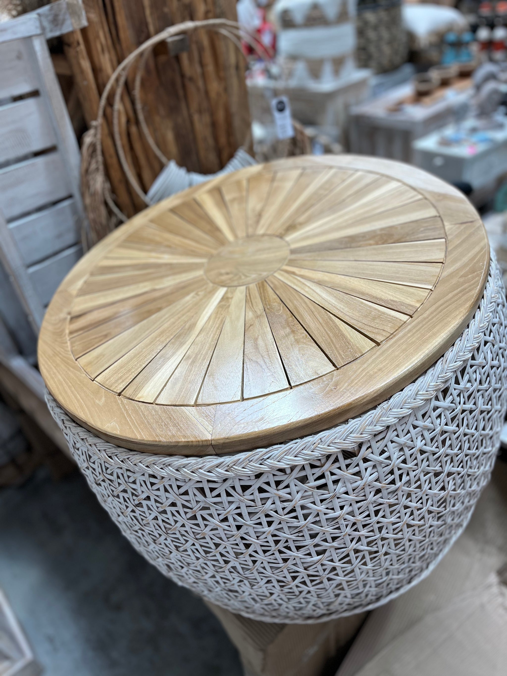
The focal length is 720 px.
**what depth is the woven rope handle seen at (121, 80) at
Roughly is fine. Tell me briefly.**
It's roughly 47 inches from the lens.

**what length is the white hanging tag seen at (282, 117)
Roughly is fine. Tell me briefly.**
Approximately 3 inches.

**I'd like to know the width of the woven rope handle seen at (121, 80). Roughly is fine. Tell me briefly.**
13 inches, roughly.

**Compare the large wooden disc seen at (266, 304) with the wooden slat seen at (377, 270) and say which is bigger. Tell me briefly.**
The large wooden disc is the larger one.

